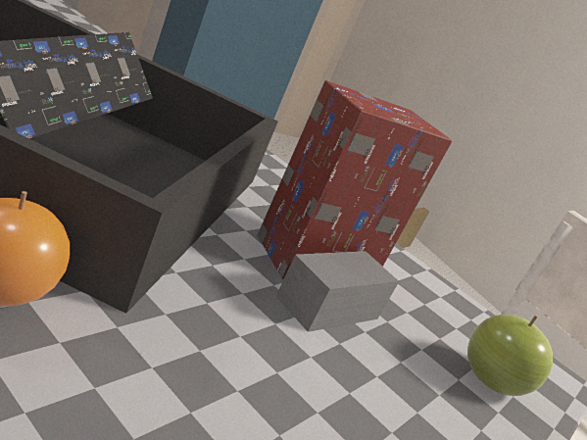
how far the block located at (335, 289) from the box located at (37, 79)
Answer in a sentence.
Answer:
It's about 0.269 m.
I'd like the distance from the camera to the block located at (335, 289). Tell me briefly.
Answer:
0.413 m, roughly.
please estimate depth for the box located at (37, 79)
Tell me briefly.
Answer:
About 0.427 m from the camera.
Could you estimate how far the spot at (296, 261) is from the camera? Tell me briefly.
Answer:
0.433 m, roughly.
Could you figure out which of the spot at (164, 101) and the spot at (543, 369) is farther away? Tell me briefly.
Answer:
the spot at (164, 101)
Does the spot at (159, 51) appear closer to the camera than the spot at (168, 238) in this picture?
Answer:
no
